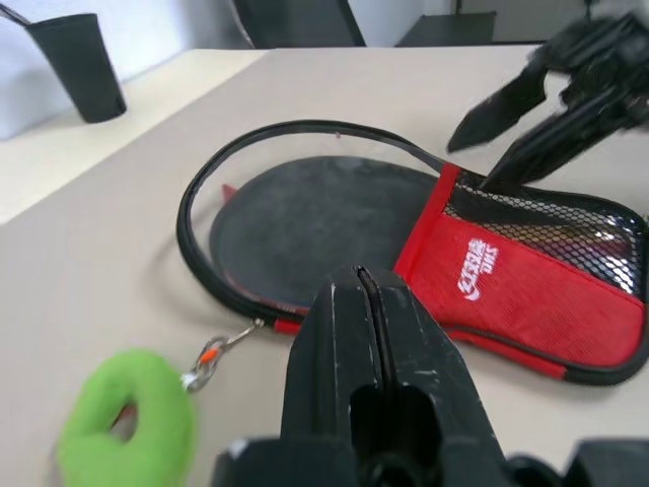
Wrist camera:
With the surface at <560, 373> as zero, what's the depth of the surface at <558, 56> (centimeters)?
4.1 centimetres
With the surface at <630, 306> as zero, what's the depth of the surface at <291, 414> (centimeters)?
-13.5 centimetres
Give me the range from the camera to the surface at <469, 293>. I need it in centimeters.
20.7 centimetres
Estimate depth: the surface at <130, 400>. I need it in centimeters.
18.7 centimetres
